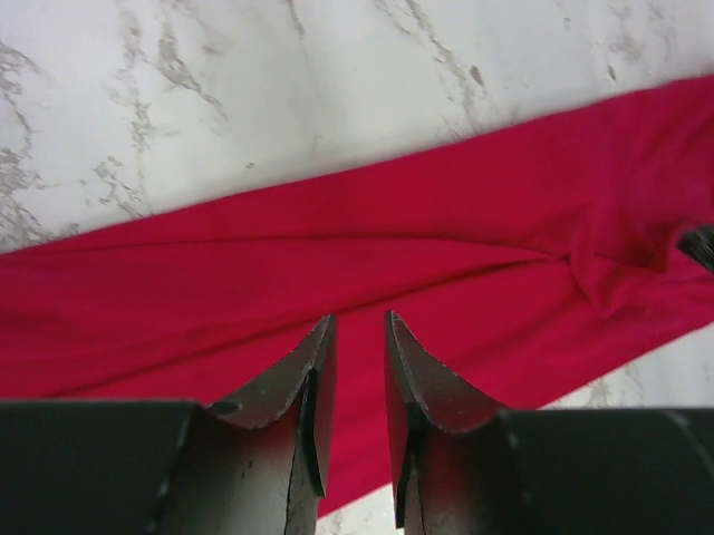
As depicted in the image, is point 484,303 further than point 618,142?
No

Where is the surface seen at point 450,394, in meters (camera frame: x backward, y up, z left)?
(-0.082, -0.024, -0.016)

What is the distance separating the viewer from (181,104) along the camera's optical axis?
0.226m

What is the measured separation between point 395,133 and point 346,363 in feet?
0.480

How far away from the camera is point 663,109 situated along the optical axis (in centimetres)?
35.3

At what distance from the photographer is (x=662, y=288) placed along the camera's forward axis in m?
0.368

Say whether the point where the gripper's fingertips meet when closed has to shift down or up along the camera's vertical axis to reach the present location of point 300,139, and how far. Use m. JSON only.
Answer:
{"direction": "up", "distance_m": 0.093}

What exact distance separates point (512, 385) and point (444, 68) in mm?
226

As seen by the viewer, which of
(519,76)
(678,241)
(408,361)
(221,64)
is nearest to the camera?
(408,361)

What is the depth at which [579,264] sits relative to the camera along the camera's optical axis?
1.076ft

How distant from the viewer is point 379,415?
281mm

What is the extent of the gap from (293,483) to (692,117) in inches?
17.48

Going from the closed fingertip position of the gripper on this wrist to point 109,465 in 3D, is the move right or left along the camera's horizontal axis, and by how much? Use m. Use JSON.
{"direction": "left", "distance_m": 0.017}

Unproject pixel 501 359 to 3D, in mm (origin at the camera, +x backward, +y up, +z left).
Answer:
(-313, -65, -99)

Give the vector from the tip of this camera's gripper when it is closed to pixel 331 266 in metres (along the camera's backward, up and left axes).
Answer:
(-0.110, 0.020, 0.017)

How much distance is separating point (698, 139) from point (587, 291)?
0.584 ft

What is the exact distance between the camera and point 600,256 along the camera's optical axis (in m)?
0.338

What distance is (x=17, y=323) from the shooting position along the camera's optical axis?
205mm

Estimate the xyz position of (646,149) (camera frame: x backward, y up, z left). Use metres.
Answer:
(-0.350, 0.096, -0.229)

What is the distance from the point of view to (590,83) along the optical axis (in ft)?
1.083

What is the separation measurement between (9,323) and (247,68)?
174 mm

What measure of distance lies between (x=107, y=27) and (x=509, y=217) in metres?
0.259

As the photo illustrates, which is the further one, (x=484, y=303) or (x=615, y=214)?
(x=615, y=214)

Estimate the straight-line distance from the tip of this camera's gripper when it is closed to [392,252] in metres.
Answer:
0.128

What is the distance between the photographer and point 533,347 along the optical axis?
32.4 centimetres

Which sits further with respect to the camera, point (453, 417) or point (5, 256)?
point (5, 256)

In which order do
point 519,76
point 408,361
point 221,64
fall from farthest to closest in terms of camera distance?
point 519,76 > point 221,64 > point 408,361
